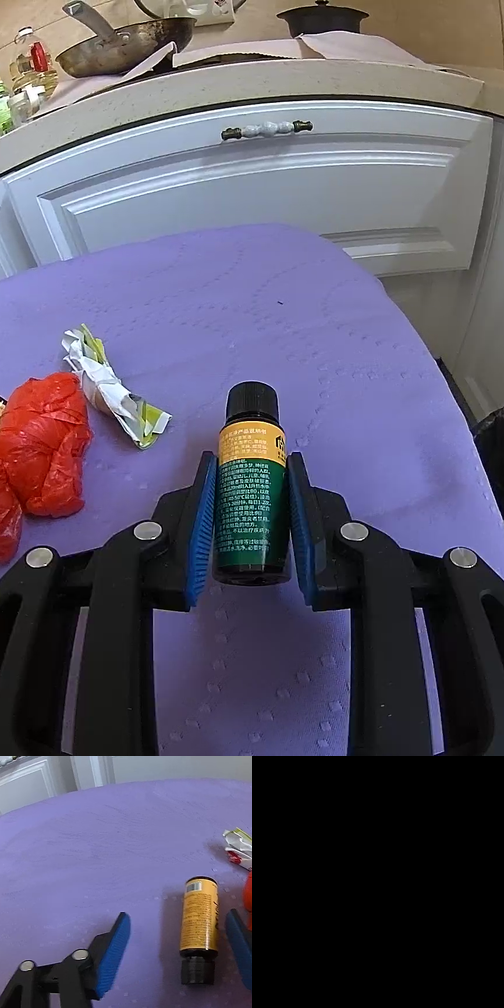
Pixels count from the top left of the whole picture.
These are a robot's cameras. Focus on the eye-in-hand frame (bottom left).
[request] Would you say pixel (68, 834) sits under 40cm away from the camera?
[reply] yes
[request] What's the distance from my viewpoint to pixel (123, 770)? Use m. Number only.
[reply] 0.410
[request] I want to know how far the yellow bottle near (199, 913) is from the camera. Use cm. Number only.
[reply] 11.1
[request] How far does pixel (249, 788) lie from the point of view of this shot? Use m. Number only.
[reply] 0.229
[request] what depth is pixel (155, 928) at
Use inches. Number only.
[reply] 5.1
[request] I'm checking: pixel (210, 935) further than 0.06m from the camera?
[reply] yes
